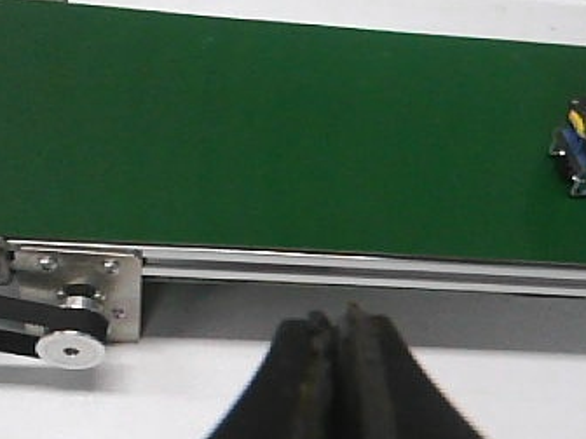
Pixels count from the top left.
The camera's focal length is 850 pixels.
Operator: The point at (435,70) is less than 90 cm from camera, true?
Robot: Yes
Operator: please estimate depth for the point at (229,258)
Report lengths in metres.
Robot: ~0.352 m
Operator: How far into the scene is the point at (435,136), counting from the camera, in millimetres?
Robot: ~404 mm
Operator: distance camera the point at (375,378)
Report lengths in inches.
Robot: ~3.9 in
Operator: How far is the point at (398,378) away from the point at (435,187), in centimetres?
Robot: ~29.1 cm
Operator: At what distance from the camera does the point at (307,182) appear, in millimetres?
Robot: ~377 mm
